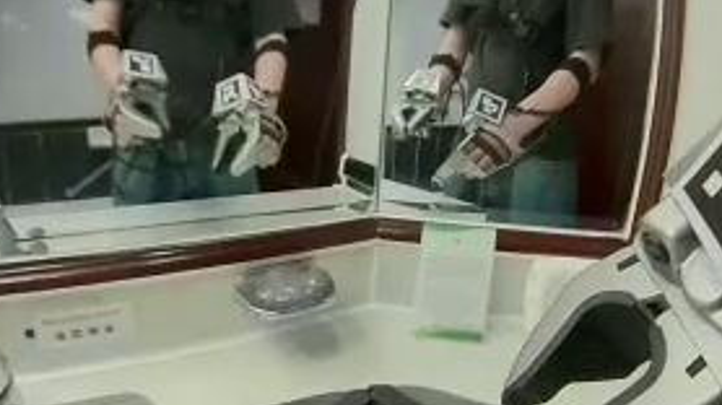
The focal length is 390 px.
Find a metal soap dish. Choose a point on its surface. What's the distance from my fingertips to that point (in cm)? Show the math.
Where the fingertips would meet: at (389, 371), depth ≈ 11.0 cm
Metal soap dish: at (286, 289), depth ≈ 41.7 cm
Ahead = object depth - fingertip depth = 41.7 - 11.0 = 30.7 cm
Right of the fingertips ≈ -9.1 cm
Down from the fingertips ≈ 5.3 cm
Total distance = √(ahead² + right² + down²) = √(30.7² + (-9.1)² + 5.3²) = 32.5 cm
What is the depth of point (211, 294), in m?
0.418
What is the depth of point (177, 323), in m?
0.404
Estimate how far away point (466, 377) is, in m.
0.405
